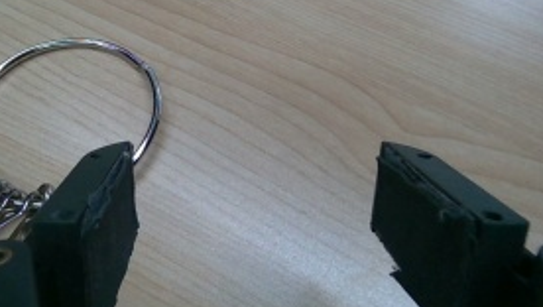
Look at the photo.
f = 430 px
Q1. Could you estimate how far the point at (93, 160) is from the camera in centimeters? Answer in JSON.
A1. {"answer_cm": 8.5}

Q2. How much distance lies between the point at (329, 65) and the point at (93, 160), point to point in centimeters? Answer in JSON.
A2. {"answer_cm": 13.5}

Q3. What depth does the camera see the point at (119, 134) at in centimeters? Answer in JSON.
A3. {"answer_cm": 17.3}

Q4. Estimate depth: the point at (488, 18). (Unit: centimeters) Answer in JSON.
A4. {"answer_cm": 21.7}

